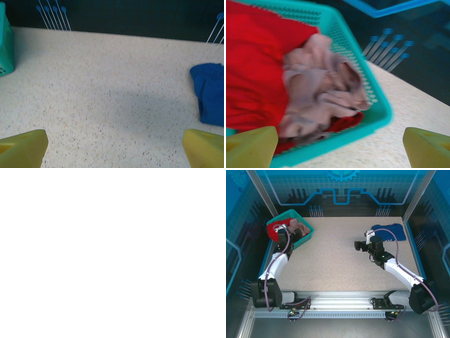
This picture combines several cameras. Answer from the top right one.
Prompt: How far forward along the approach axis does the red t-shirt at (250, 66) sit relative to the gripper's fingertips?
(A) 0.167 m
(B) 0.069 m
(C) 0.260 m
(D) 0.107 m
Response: D

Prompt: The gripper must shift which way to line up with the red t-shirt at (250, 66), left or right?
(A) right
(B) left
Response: B

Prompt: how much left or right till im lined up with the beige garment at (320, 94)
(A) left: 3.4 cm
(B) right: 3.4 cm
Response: A

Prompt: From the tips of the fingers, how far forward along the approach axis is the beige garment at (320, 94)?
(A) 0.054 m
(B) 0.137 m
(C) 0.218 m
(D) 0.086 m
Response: B

